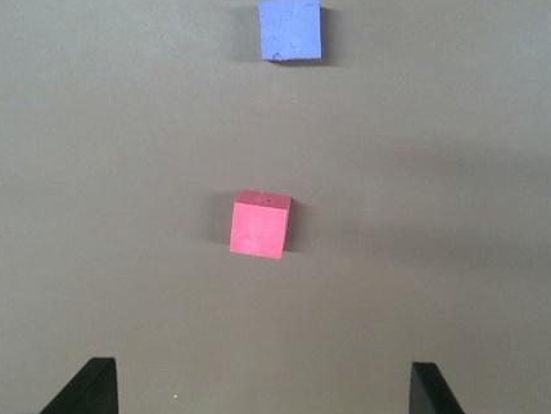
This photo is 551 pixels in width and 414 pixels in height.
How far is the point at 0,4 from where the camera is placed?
57.9cm

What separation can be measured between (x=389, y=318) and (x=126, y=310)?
34.5 centimetres

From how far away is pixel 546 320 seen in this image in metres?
0.620

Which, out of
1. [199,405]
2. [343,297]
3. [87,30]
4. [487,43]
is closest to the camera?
[487,43]

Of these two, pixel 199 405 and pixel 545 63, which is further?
pixel 199 405

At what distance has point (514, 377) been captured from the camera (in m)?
0.644

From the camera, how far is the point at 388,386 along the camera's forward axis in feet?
2.175

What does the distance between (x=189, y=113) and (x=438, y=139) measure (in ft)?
0.968

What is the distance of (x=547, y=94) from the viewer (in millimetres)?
552

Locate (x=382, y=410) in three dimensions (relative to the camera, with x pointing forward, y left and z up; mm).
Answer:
(673, -146, -278)

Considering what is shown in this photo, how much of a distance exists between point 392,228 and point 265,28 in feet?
0.912

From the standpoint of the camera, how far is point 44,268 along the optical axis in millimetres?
661

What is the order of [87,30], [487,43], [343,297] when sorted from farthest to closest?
[343,297]
[87,30]
[487,43]

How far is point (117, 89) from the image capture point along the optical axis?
23.35 inches

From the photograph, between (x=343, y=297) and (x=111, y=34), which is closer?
(x=111, y=34)

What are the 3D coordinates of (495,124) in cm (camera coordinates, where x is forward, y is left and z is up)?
(56.5, -25.5, 9.6)

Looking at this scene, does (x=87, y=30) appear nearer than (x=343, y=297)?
Yes

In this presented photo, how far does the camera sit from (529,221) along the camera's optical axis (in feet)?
1.938

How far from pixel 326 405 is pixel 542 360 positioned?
291 millimetres

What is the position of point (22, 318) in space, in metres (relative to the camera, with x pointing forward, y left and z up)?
(0.683, 0.340, -0.150)

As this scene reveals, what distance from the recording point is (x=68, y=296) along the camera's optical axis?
668mm

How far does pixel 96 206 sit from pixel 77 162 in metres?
0.058

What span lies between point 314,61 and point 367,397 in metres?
0.445
